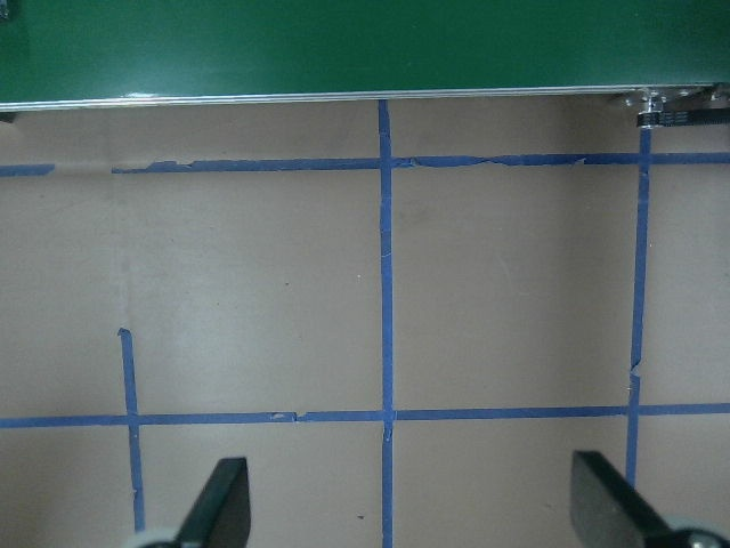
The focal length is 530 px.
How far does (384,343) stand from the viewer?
1.655ft

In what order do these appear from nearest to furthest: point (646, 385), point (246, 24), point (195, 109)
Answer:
1. point (246, 24)
2. point (195, 109)
3. point (646, 385)

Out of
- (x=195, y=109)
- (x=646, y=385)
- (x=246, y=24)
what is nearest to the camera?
(x=246, y=24)

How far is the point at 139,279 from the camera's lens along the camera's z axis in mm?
495

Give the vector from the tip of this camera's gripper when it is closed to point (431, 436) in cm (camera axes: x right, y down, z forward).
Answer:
(5.1, 10.0, 35.6)

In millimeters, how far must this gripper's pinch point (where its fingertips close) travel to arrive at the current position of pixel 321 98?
324

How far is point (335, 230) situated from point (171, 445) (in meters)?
0.263

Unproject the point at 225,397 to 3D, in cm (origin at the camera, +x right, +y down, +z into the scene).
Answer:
(-13.7, 11.9, 51.0)

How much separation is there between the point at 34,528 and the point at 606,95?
27.06 inches

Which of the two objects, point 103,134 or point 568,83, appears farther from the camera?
point 103,134

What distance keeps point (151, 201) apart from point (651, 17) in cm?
44.3

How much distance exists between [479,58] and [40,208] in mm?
408

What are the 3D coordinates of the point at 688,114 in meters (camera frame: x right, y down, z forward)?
(0.261, -0.130, 0.430)

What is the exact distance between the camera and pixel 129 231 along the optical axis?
1.605 ft

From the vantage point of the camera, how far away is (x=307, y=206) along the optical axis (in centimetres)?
48.8

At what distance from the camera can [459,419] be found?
51.4cm

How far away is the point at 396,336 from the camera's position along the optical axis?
19.84 inches

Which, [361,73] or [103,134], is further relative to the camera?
[103,134]

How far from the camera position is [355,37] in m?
0.403

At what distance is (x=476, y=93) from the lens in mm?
415

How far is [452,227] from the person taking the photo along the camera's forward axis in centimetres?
49.2

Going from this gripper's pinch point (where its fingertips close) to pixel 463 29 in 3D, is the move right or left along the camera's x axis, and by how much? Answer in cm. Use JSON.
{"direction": "right", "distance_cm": 6.1}

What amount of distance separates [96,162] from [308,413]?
30.4 cm

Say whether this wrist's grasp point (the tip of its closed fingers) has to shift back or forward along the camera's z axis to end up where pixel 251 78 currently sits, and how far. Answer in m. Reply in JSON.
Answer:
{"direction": "forward", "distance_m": 0.246}

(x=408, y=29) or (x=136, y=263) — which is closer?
(x=408, y=29)

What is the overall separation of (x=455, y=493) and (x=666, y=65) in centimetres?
41.9

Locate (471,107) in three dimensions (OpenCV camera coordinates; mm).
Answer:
(94, -150, 479)
